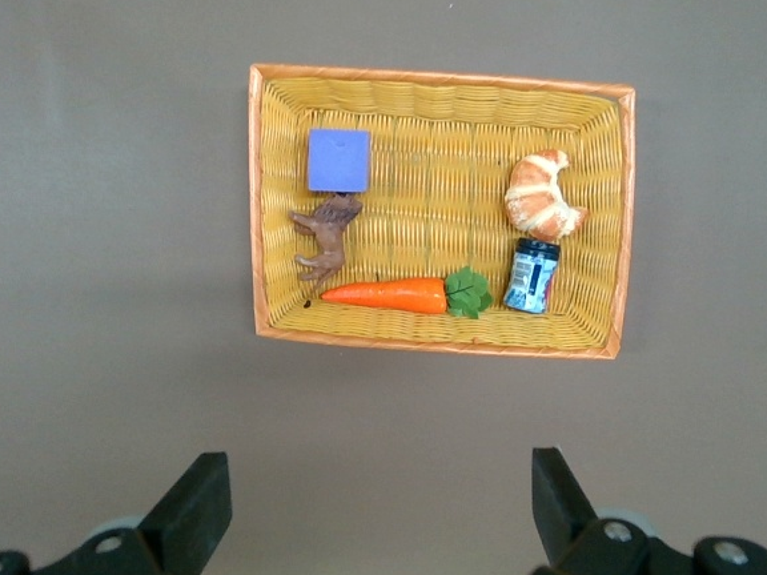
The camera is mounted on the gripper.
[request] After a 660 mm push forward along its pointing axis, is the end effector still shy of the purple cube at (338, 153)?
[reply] No
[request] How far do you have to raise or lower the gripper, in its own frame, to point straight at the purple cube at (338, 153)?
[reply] 134 mm up
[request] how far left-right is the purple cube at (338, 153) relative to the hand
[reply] 64 mm left
